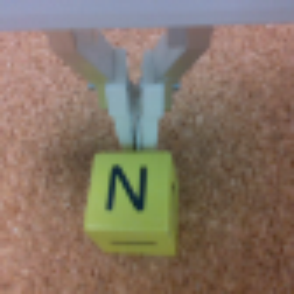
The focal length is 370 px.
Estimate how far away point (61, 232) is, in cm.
17.9
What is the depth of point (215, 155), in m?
0.19
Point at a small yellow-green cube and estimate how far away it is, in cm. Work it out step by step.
Pixel: (131, 208)
Edges: (89, 203), (176, 203)
Size in the image = 176 - 89 = 87 px
Real size ~ 3.5 cm
Distance from the camera = focal length * real size / size in the image = 370 * 3.5 / 87 = 14.9 cm
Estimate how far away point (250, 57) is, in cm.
21.6
